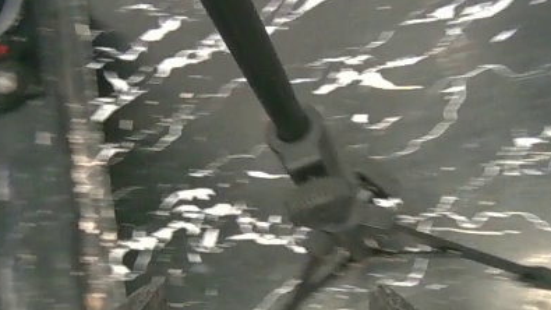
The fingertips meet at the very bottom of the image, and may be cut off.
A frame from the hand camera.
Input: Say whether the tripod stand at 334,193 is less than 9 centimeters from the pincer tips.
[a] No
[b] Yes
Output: b
